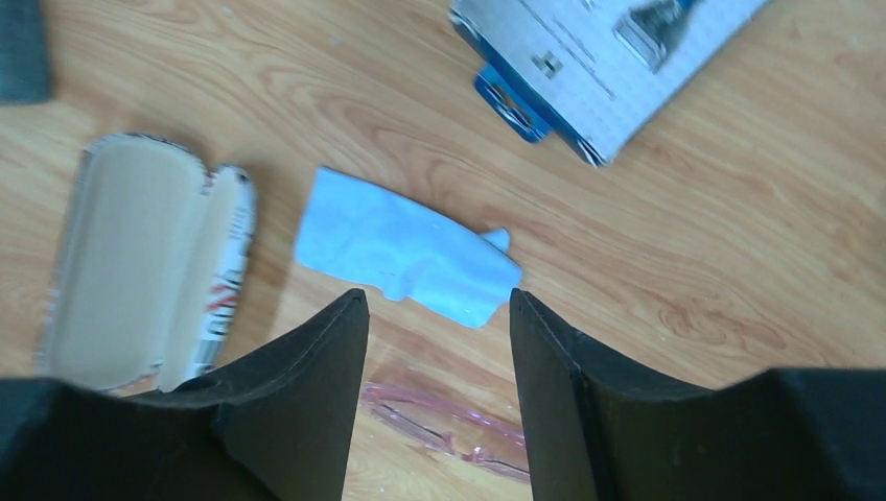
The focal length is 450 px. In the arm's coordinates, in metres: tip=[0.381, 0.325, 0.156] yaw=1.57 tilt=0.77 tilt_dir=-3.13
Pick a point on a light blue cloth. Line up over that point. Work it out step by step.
Light blue cloth: pixel (376, 240)
Where the gripper would land: (434, 258)
Error right in the picture ≈ -0.035 m
Error up in the picture ≈ 0.010 m
Picture right, in the arm's axes = (cos(yaw), sin(yaw)) = (cos(1.57), sin(1.57)) = (0.001, 1.000)
Picture up, in the arm's axes = (-sin(yaw), cos(yaw)) = (-1.000, 0.001)
Move = error right × picture right + error up × picture up = -0.035 × (0.001, 1.000) + 0.010 × (-1.000, 0.001) = (-0.010, -0.035) m
Goal = tip + move = (0.381, 0.325) + (-0.010, -0.035) = (0.371, 0.290) m
Distance to move = √((-0.010)² + (-0.035)²) = 0.036 m
Already lined up (within 0.02 m)? 0.036 ≥ 0.02, so no
